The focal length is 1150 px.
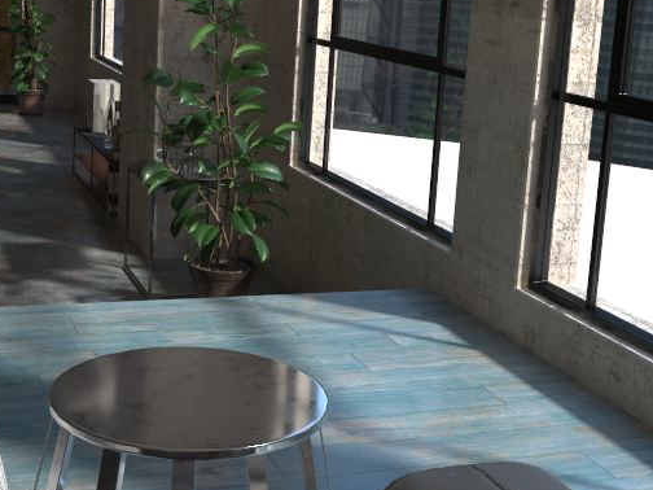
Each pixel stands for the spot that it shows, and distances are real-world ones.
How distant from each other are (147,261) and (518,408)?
3373mm

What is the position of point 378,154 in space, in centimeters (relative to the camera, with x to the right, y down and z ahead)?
(23, -39, 496)

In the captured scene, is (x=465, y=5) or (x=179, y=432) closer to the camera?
(x=179, y=432)

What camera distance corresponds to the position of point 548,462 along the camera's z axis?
2897mm

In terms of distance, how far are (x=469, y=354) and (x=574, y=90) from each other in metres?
0.89

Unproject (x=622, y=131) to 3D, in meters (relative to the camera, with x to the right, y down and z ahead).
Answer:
(0.86, -0.33, 3.35)

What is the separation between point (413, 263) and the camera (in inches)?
177

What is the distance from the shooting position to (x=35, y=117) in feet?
37.0

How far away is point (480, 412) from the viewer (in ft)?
10.4

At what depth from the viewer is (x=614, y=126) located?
11.1 ft

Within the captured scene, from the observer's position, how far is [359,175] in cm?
516

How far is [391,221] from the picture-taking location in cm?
470

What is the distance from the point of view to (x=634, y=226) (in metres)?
3.32

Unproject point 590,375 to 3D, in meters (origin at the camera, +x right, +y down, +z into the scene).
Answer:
(0.77, 0.38, 3.43)

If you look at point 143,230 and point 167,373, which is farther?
point 143,230

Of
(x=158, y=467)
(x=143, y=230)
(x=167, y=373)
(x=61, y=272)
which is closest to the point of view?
(x=167, y=373)

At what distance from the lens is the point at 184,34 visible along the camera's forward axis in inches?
238

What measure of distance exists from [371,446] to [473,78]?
1.60 m

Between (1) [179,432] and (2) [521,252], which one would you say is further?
(2) [521,252]

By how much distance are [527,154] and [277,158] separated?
2456mm

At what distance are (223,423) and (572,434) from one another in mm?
1558

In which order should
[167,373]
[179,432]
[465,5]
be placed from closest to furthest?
[179,432] < [167,373] < [465,5]

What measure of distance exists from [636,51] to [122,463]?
6.40 ft
